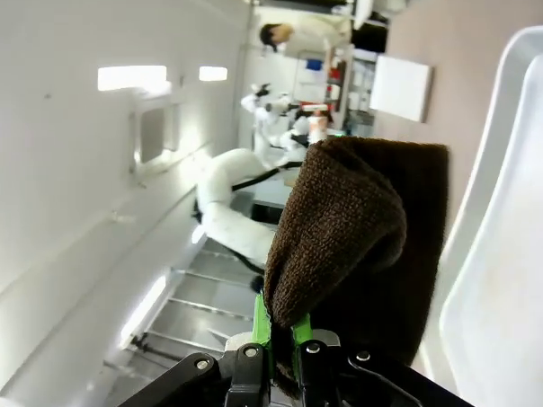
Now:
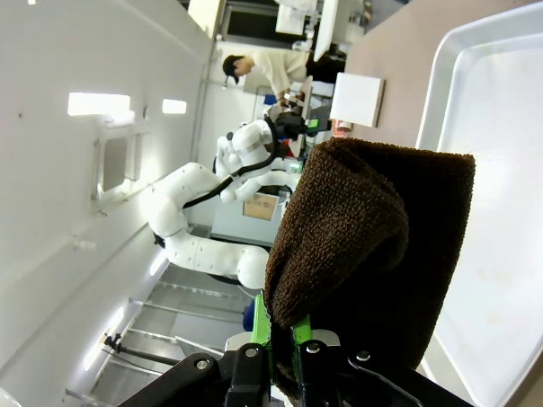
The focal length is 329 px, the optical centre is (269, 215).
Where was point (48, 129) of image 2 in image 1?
[80, 108]
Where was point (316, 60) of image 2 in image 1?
[356, 28]
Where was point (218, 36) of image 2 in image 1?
[256, 1]
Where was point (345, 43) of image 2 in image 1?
[387, 11]
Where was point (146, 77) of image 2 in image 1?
[181, 47]
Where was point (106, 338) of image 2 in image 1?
[132, 338]
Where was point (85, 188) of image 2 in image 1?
[122, 162]
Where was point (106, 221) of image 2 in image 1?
[145, 193]
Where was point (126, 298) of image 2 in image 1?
[167, 268]
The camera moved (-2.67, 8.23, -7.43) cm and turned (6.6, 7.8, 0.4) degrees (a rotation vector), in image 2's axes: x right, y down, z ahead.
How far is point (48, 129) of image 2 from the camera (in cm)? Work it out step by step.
Match in image 1: (80, 108)
Lens distortion: too large to triangulate
Estimated depth ≈ 187.3 cm
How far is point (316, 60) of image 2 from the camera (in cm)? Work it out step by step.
Match in image 1: (356, 28)
Lens distortion: too large to triangulate
Estimated depth ≈ 203.7 cm
